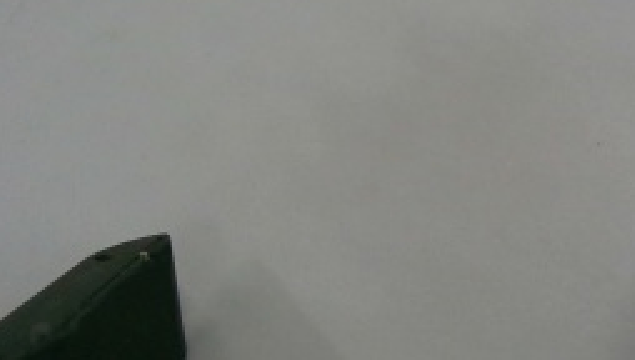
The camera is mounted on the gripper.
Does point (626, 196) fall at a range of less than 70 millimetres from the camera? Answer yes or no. No.
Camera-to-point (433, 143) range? Approx. 113 millimetres.
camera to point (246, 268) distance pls Approx. 105 millimetres.
